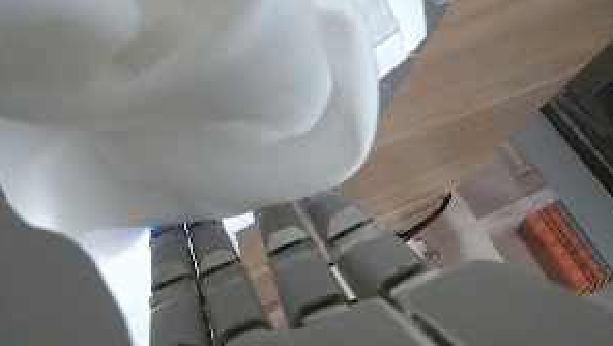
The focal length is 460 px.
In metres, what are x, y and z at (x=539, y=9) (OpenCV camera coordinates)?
(0.117, -0.078, 0.294)

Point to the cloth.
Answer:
(50, 19)

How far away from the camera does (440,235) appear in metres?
0.70

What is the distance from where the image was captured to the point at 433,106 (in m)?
0.33

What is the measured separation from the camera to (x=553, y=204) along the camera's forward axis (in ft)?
2.35

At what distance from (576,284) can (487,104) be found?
1.261 feet

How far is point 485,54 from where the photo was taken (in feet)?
1.00

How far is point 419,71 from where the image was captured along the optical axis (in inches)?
10.94

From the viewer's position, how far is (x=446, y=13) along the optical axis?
243mm

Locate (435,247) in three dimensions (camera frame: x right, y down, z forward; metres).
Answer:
(0.166, 0.097, 0.692)

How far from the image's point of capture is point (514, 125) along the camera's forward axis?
0.47 meters

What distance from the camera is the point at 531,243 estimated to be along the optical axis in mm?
695
